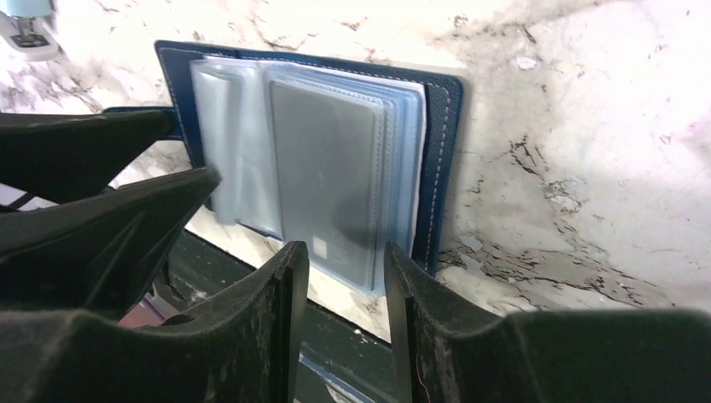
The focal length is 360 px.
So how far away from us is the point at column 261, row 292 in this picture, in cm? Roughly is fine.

9

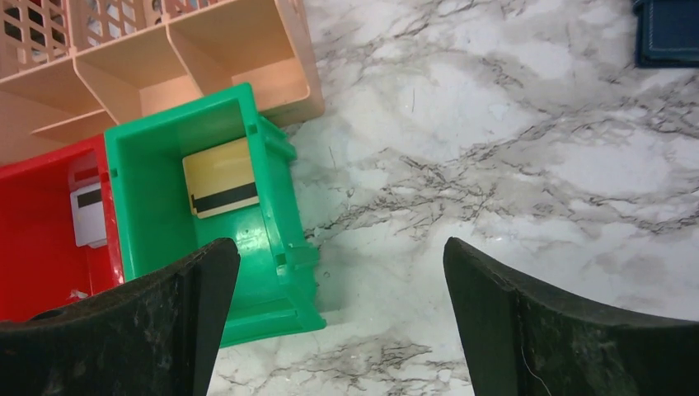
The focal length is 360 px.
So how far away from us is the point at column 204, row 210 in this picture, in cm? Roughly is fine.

31

